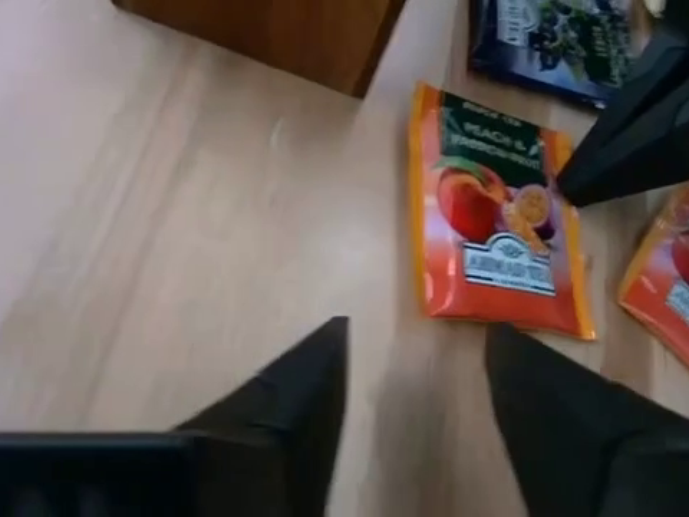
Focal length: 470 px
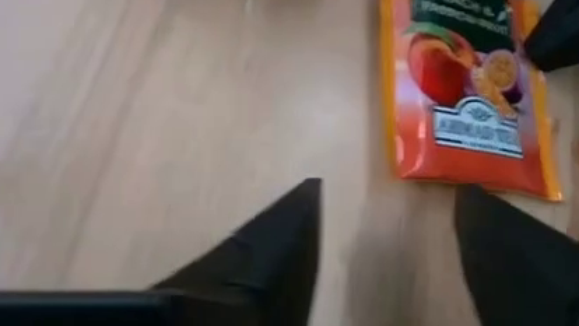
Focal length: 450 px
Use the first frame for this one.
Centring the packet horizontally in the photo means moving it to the left.
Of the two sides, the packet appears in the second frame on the right.
